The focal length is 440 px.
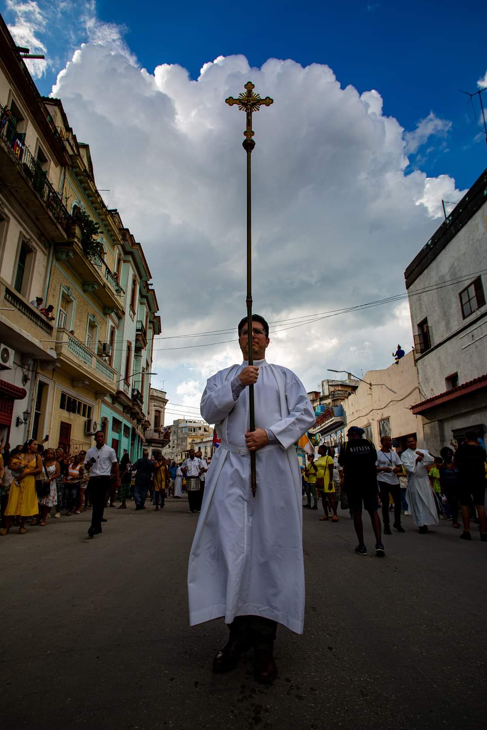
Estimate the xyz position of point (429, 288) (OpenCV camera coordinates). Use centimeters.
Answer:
(825, -340, 1971)

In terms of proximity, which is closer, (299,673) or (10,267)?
(299,673)

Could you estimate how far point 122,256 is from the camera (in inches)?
1079

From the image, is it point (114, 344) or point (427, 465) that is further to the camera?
point (114, 344)

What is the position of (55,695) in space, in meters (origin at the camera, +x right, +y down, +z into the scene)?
(-0.90, 1.57, 2.11)

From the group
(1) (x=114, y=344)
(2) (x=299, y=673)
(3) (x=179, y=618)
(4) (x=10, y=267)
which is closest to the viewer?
(2) (x=299, y=673)

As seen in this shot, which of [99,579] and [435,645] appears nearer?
[435,645]

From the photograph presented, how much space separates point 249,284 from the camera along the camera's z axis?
334 cm

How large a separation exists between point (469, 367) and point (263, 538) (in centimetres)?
1604

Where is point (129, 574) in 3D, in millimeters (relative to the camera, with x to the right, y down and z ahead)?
(-1238, 2263, 4803)

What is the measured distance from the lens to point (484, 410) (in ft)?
48.7

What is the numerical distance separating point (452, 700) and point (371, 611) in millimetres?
1454

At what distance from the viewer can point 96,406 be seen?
2173 centimetres

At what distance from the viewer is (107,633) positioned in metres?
2.96

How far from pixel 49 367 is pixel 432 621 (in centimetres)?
1505

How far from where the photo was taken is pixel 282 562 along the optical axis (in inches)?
101

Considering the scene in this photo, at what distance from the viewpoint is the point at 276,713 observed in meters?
1.95

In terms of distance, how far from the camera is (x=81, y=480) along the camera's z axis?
40.6 ft

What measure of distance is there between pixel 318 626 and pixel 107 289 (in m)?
20.1

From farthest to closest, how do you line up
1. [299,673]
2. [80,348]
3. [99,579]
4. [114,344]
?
[114,344], [80,348], [99,579], [299,673]

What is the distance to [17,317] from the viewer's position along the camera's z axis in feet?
43.0

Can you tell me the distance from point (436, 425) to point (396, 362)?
613 cm

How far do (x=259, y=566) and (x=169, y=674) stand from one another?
703mm
